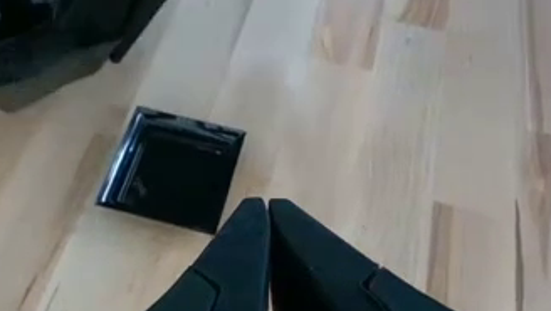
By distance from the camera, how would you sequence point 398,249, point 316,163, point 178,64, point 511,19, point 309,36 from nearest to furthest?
point 398,249 < point 316,163 < point 178,64 < point 309,36 < point 511,19

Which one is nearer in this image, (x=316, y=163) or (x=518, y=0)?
(x=316, y=163)

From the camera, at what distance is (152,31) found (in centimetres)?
34.5

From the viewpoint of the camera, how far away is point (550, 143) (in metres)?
0.330

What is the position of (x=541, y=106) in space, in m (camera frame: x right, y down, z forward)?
(0.160, -0.030, 0.344)

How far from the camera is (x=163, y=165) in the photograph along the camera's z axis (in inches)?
11.18

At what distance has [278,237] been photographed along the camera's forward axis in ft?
0.289

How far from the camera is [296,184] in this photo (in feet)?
0.979

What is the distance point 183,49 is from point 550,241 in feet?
0.762

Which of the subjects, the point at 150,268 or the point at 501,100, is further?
the point at 501,100

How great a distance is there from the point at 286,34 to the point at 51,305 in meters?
0.213

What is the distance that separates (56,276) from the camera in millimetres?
257

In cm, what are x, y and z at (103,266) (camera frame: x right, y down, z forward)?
(-8.5, 5.4, 26.3)

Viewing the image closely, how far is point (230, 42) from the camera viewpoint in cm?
34.6

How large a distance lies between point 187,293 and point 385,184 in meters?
0.247

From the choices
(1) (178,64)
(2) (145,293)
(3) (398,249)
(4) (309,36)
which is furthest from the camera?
(4) (309,36)

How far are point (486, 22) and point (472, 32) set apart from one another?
0.049 ft

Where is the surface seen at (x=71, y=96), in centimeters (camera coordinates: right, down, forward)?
(-12.1, -3.5, 31.1)

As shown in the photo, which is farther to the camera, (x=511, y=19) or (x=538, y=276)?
(x=511, y=19)

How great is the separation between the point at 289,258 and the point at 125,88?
0.258 m

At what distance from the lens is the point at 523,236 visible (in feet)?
0.975

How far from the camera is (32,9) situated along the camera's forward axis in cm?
27.1

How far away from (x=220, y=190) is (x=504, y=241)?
149 mm
